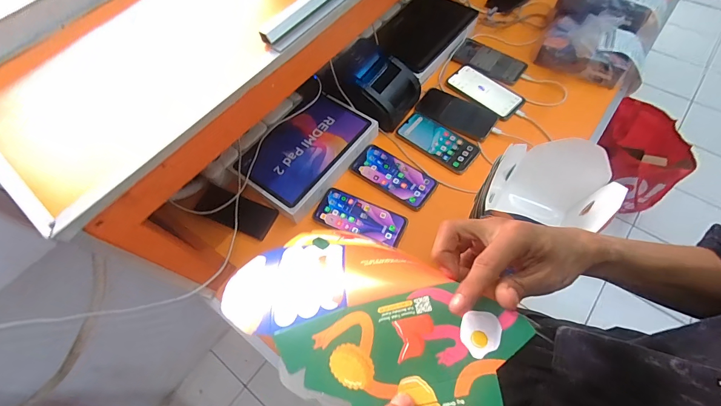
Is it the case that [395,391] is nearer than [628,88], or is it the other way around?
[395,391]

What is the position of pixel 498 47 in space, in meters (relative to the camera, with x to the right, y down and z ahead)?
(0.352, -0.395, 0.862)

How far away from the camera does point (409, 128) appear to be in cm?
74.1

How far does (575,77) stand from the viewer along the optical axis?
78.5 centimetres

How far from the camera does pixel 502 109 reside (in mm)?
751

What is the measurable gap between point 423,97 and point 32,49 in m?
0.678

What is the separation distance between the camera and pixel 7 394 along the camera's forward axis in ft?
2.492

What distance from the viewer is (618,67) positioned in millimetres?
739

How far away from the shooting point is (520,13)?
90.0 centimetres

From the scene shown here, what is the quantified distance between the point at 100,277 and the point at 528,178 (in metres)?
0.734

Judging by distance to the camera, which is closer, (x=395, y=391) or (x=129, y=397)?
(x=395, y=391)

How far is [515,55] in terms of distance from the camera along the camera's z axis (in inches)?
33.55

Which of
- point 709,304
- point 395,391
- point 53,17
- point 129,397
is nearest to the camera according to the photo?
point 395,391

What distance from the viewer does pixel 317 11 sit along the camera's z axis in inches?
17.73

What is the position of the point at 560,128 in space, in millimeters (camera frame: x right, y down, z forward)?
(545, -204, 922)

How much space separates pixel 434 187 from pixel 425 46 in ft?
1.350

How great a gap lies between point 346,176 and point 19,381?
859 millimetres

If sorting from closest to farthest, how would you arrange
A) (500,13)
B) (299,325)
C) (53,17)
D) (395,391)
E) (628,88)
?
(395,391) → (299,325) → (53,17) → (628,88) → (500,13)

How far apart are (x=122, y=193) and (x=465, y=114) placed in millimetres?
680

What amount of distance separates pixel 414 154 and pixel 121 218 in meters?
0.522

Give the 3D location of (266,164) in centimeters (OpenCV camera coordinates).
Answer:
(-18.5, -7.6, 66.9)

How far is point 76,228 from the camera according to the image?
34.0 centimetres
